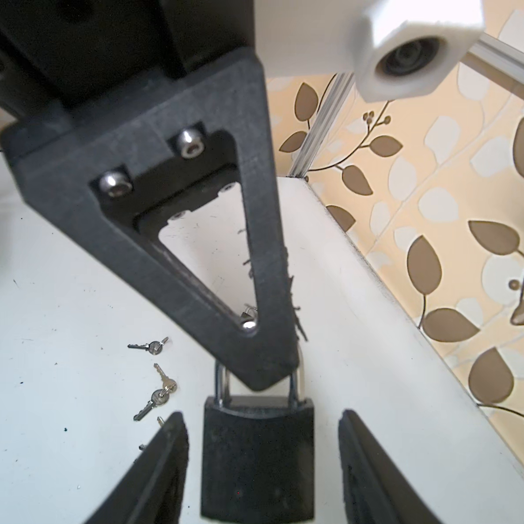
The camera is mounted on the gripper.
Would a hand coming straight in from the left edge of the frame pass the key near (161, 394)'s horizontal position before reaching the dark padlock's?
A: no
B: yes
B
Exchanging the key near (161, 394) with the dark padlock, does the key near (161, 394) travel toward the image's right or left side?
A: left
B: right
B
